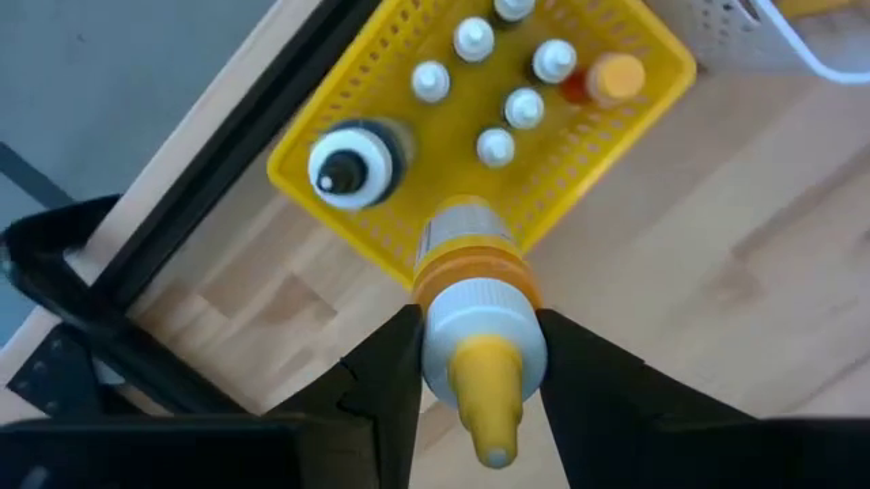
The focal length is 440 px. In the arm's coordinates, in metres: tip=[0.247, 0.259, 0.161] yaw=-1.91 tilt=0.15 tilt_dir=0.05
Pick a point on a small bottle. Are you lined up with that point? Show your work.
Small bottle: pixel (469, 319)
Spot straight below the gripper: (479, 325)
Offset right in the picture ≈ -0.003 m
Offset up in the picture ≈ 0.008 m
Picture right, in the arm's axes = (cos(yaw), sin(yaw)) = (cos(-1.91), sin(-1.91)) = (-0.333, -0.943)
Picture up, in the arm's axes = (-sin(yaw), cos(yaw)) = (0.943, -0.333)
Move = offset right × picture right + offset up × picture up = -0.003 × (-0.333, -0.943) + 0.008 × (0.943, -0.333) = (0.009, 0.000) m
New position = tip + move = (0.247, 0.259) + (0.009, 0.000) = (0.256, 0.259) m
Length of the move = √(0.009² + 0.000²) = 0.009 m
Lined up (within 0.02 m)? 0.009 < 0.02, so yes
